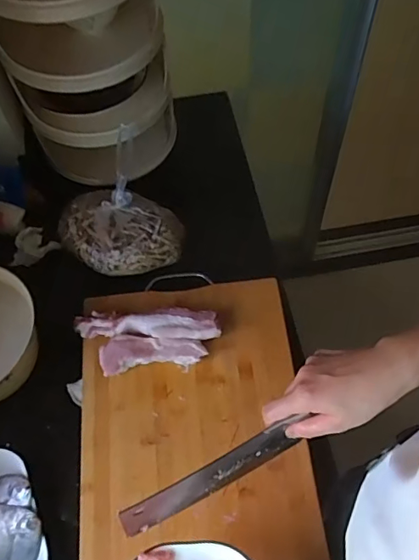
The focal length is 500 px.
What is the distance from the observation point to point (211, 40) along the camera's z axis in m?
0.923

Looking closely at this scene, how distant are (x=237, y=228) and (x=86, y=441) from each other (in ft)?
2.684

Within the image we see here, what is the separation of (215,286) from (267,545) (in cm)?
35.7

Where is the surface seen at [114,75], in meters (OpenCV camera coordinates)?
(-0.143, -0.306, 0.767)

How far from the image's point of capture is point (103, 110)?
0.787m

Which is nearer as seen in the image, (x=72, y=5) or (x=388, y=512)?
(x=388, y=512)

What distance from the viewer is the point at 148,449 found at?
0.623m

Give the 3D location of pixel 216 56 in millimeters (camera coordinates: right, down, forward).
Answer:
(14, -425, 970)

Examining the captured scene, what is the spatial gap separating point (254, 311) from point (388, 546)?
0.375 m

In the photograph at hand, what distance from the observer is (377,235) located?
6.109 ft

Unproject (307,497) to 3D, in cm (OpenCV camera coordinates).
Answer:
(12.1, 26.7, 59.4)

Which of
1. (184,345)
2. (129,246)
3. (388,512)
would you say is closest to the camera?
(388,512)

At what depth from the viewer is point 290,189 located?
137.1 centimetres

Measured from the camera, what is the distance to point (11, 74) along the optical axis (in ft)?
2.448

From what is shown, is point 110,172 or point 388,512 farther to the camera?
point 110,172

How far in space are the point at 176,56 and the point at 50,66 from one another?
32.7cm

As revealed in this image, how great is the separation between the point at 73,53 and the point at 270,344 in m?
0.501

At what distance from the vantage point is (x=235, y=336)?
2.307ft

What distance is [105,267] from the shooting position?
77.1 centimetres

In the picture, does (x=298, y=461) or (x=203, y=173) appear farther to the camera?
(x=203, y=173)

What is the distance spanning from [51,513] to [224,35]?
82.7 centimetres

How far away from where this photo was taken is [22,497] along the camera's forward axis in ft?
1.927

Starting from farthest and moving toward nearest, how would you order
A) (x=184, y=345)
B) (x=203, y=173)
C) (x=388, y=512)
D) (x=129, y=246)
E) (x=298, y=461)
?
(x=203, y=173) → (x=129, y=246) → (x=184, y=345) → (x=298, y=461) → (x=388, y=512)
